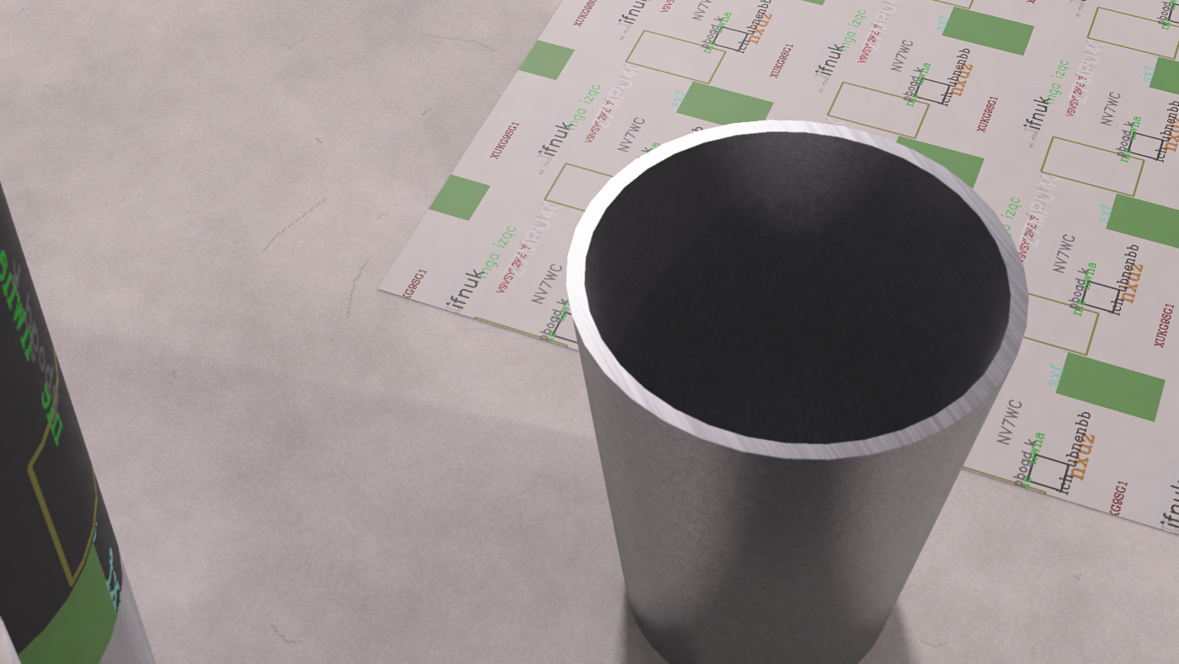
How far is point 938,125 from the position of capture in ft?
1.574

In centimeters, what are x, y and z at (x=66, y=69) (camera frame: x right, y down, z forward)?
(-13.7, -6.9, 49.3)

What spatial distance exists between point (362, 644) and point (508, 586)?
0.032 metres

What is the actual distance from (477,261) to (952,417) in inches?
6.85

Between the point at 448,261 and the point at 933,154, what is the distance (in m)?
0.126

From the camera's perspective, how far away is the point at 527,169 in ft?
1.537

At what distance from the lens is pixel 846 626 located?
351 millimetres

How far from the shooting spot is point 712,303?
0.367 meters

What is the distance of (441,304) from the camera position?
0.439 meters

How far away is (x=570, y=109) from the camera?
19.02 inches

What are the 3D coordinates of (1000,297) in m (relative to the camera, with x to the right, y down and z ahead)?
(0.071, -0.006, 0.322)

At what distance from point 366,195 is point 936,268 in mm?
169

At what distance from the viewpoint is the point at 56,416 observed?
0.970ft

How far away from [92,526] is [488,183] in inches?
6.84

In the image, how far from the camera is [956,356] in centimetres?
34.3

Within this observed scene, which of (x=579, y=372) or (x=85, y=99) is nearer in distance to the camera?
(x=579, y=372)

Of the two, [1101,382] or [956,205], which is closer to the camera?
[956,205]

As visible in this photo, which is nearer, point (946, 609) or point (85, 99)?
point (946, 609)

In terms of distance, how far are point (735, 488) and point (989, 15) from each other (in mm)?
248

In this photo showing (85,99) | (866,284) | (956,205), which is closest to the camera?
(956,205)

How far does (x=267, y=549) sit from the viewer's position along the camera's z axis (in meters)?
0.393

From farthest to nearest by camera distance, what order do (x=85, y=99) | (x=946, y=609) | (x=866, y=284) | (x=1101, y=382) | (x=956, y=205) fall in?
(x=85, y=99) → (x=1101, y=382) → (x=946, y=609) → (x=866, y=284) → (x=956, y=205)

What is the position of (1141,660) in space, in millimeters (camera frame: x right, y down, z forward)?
(111, 66, 376)
